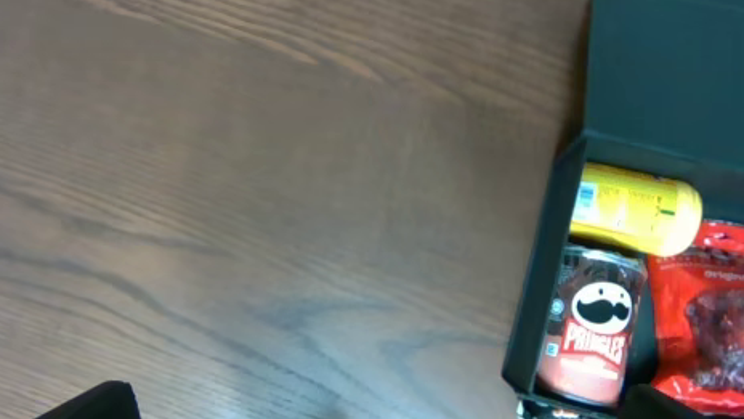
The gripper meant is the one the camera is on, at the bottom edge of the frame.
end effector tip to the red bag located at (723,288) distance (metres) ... 0.373
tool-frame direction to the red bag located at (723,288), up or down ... down
